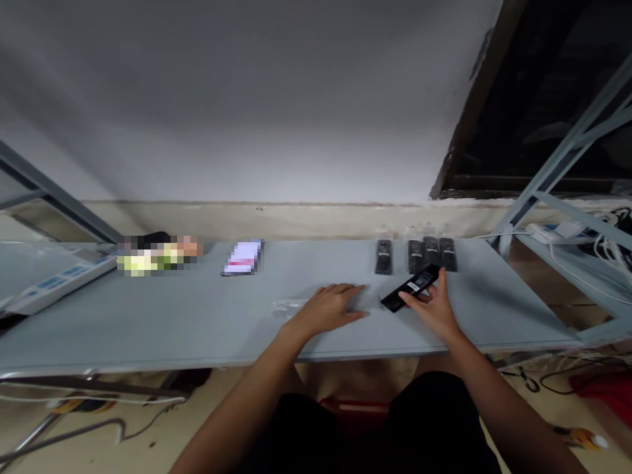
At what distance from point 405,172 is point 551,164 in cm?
33.1

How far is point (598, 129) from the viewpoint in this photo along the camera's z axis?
28.7 cm

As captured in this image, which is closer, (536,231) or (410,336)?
(410,336)

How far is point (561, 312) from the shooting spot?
112.3 centimetres

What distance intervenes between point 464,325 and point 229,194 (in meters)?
0.766

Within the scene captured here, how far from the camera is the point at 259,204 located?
2.265 feet

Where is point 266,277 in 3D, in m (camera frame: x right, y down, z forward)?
(-0.115, 0.135, 0.575)

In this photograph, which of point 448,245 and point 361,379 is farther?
point 361,379

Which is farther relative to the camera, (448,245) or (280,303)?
(448,245)

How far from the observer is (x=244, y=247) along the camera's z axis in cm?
65.6

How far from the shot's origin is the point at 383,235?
637mm

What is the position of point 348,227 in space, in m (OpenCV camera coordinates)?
(0.107, -0.040, 0.661)

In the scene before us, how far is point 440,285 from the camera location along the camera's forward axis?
0.389m

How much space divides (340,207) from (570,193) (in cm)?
73.3

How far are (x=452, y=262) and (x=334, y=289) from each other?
340 mm

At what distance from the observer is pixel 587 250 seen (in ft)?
1.428

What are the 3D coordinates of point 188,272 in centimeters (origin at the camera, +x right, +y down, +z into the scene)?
(-30.4, 11.6, 61.5)

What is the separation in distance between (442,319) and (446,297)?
55mm

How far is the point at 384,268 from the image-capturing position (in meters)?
0.521

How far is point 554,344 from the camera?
13.25 inches

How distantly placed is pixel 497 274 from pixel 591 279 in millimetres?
188

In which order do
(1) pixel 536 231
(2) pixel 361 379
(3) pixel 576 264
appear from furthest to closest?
(2) pixel 361 379
(1) pixel 536 231
(3) pixel 576 264

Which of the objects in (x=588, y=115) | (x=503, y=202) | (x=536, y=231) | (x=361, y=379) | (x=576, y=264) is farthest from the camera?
(x=361, y=379)
